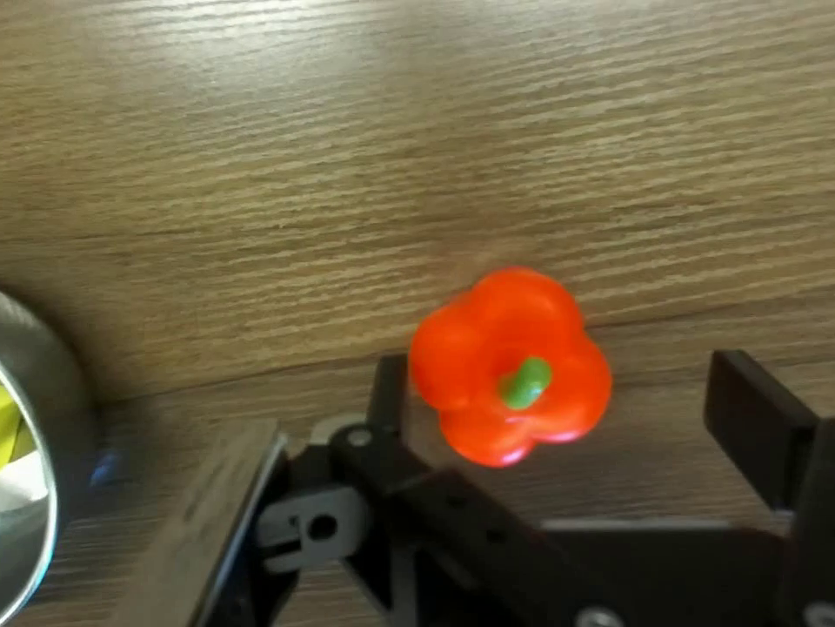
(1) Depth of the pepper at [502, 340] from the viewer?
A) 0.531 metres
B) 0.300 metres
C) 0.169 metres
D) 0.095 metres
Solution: C)
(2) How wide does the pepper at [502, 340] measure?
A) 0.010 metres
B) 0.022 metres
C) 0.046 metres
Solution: C)
